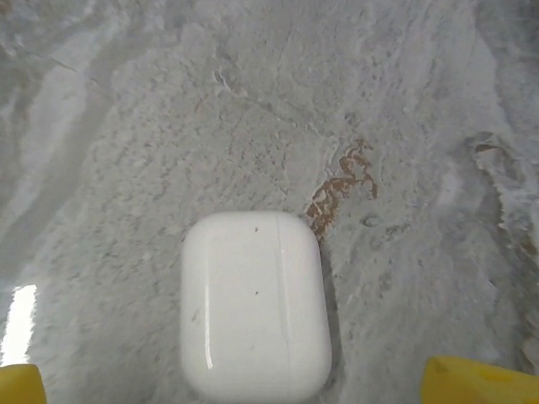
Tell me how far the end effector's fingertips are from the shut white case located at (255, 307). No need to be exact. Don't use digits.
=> Three centimetres
